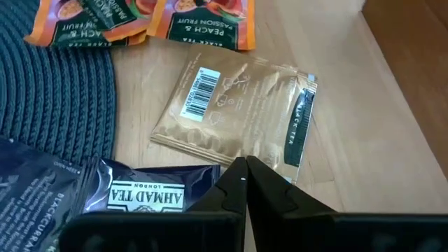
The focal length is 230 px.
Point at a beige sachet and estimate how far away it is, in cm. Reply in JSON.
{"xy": [236, 114], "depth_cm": 11.5}
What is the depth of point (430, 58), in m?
0.11
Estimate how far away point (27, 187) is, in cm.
9.9
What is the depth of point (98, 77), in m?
0.13
